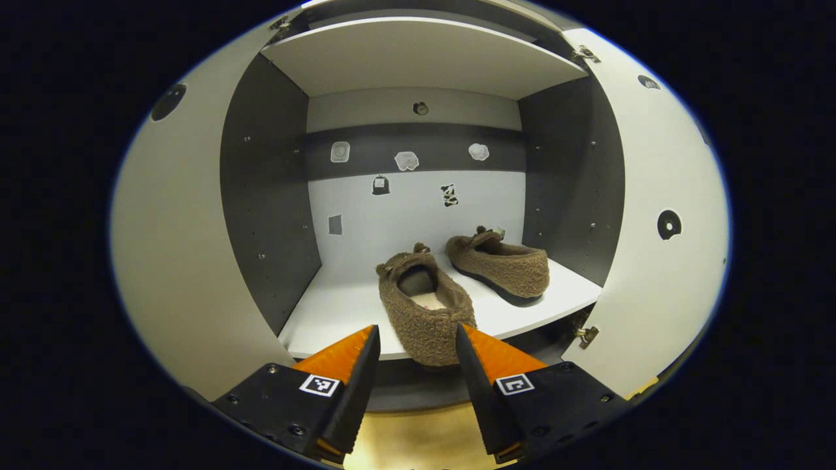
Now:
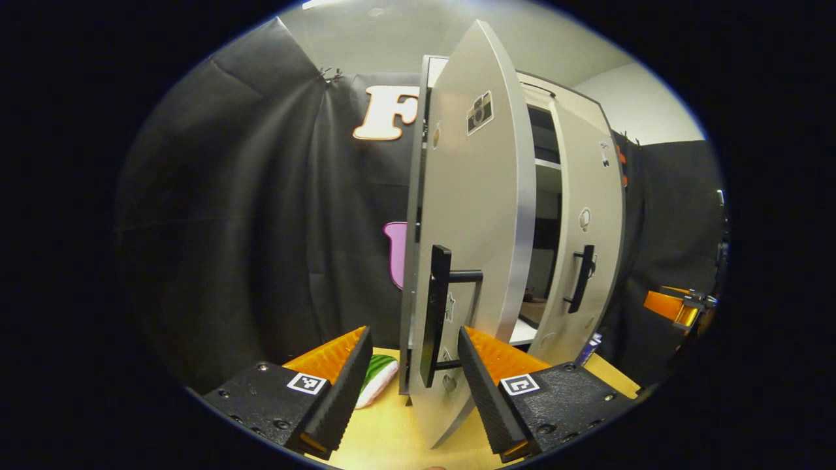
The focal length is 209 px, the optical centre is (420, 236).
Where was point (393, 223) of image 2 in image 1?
hidden
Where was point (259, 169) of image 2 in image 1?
out of view
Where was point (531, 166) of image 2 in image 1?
moved
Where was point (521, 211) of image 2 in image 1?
moved
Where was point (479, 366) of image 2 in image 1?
on the gripper
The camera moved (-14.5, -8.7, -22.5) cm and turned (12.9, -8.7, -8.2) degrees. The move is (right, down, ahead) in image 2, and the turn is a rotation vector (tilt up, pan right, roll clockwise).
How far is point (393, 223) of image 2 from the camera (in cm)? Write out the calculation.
Same point in image 1: hidden, so can't triangulate
Estimated depth ≈ 70.1 cm
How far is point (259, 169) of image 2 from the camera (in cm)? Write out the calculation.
Same point in image 1: out of view, so can't triangulate
Estimated depth ≈ 38.8 cm
